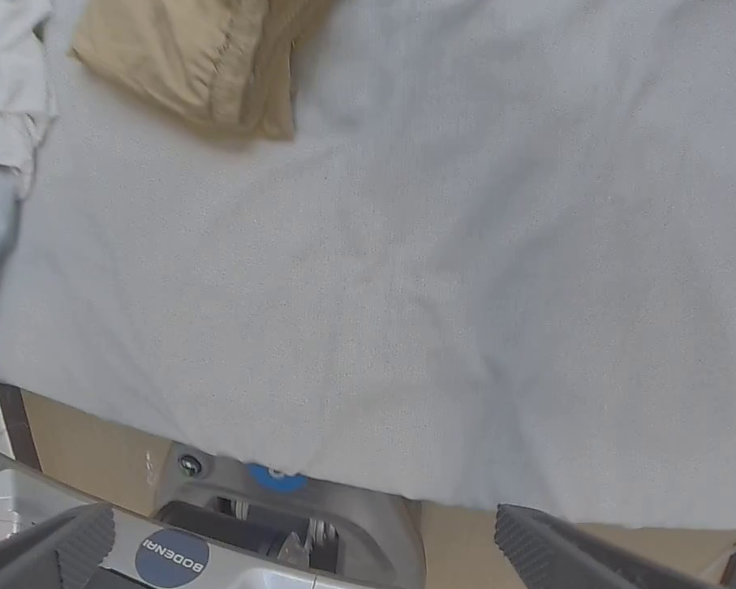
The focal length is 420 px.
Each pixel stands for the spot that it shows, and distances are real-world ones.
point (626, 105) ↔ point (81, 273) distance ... 54 centimetres
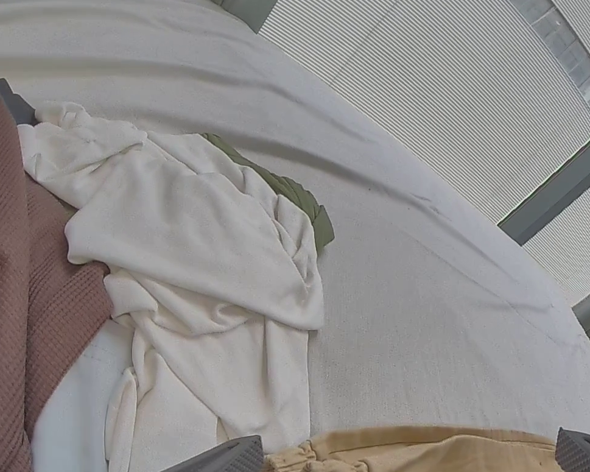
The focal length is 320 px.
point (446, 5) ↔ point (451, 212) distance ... 76 centimetres
